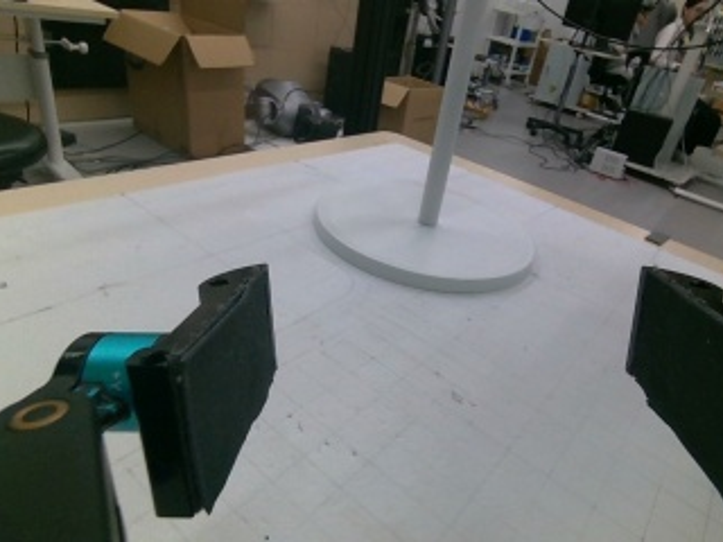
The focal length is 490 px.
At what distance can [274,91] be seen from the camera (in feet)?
8.435

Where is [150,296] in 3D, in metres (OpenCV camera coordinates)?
(-0.134, 0.017, 0.327)

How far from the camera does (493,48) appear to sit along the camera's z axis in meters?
4.697

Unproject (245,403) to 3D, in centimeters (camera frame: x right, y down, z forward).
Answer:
(-2.0, 2.3, 8.7)

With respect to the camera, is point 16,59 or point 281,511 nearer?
point 281,511

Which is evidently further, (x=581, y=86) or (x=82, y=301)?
(x=581, y=86)

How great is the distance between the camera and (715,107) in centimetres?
344.3

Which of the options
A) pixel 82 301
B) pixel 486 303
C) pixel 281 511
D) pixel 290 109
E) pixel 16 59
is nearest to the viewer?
pixel 281 511

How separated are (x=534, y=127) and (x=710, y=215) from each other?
146.5cm

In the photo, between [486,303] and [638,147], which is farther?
[638,147]

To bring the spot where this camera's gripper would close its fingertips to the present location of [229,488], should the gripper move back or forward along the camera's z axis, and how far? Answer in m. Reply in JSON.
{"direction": "forward", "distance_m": 0.106}

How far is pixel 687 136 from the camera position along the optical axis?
333.0cm

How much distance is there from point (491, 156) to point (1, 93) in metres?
2.395

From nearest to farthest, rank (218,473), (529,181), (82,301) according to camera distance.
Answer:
(218,473) < (82,301) < (529,181)

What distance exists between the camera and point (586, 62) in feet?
12.314

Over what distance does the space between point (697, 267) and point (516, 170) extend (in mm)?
2498

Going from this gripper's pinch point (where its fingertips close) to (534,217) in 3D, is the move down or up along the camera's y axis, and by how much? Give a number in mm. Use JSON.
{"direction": "up", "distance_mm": 68}

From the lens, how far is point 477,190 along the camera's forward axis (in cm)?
58.9

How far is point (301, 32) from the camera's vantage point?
3035 mm

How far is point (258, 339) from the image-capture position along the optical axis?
3.70 inches

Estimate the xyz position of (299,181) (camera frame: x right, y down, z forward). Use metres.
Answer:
(-0.065, -0.095, 0.533)

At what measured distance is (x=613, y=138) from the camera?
3356 mm

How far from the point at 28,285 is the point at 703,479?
41.2cm

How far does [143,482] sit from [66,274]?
7.04 inches

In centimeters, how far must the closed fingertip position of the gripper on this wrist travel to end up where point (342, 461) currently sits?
15.2

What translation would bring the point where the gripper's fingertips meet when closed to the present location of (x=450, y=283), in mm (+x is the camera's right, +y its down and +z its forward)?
(50, 2, 265)

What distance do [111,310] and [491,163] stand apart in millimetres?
2836
